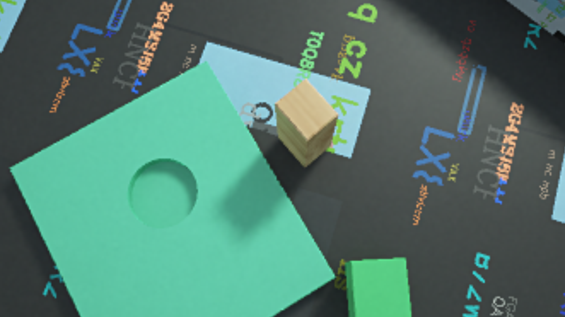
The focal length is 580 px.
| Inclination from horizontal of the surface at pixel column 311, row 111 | 0 deg |
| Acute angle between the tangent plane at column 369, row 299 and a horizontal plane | 0 deg |
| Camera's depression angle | 78 deg |
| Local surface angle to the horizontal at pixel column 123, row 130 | 0 deg |
